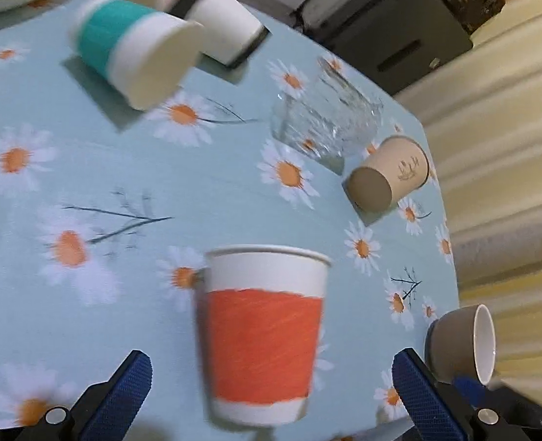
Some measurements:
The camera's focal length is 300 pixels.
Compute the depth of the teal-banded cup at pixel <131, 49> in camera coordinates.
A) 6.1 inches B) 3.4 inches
A)
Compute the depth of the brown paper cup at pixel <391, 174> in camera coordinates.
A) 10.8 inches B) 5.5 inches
A)
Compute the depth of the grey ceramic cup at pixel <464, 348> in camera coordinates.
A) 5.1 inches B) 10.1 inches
B)
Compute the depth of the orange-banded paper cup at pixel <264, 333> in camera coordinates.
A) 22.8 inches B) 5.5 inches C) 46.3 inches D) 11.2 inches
B)
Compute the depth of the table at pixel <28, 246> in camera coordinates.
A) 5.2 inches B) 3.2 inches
A)
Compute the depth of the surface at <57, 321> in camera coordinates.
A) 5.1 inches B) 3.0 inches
A)
